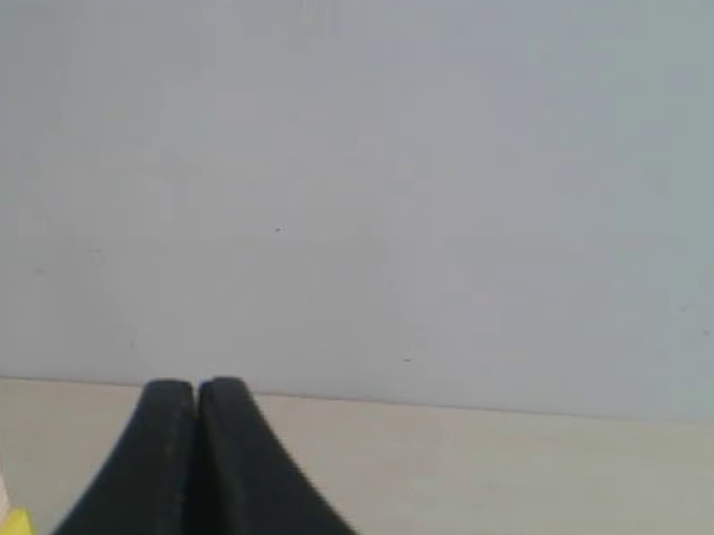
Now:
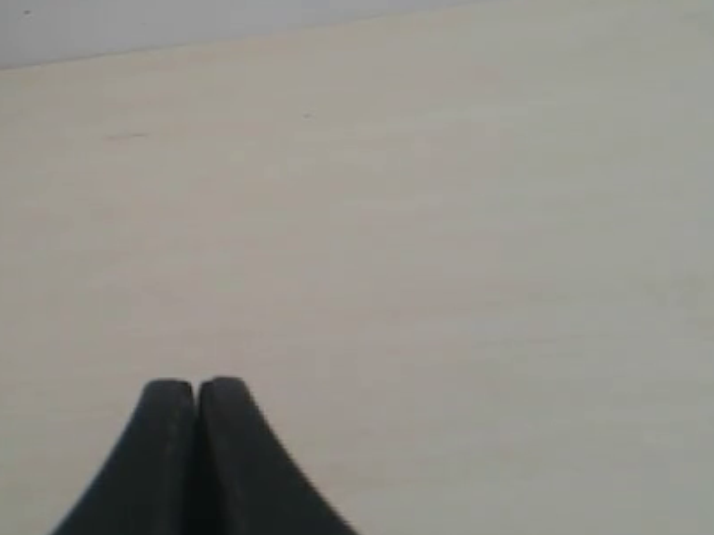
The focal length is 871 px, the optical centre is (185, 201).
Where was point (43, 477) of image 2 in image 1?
out of view
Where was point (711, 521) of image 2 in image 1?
out of view
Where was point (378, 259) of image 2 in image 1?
out of view
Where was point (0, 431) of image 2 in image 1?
out of view
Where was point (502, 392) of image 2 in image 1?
out of view
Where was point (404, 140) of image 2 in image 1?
out of view
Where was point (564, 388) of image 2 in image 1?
out of view
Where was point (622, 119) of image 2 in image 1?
out of view
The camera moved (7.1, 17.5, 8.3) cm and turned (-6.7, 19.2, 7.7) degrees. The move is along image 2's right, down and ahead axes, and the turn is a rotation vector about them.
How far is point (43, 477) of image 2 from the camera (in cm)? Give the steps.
In image 1: out of view, so can't triangulate
Depth ~ 34.2 cm
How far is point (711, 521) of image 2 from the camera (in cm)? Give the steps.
In image 1: out of view, so can't triangulate
Depth ~ 29.1 cm
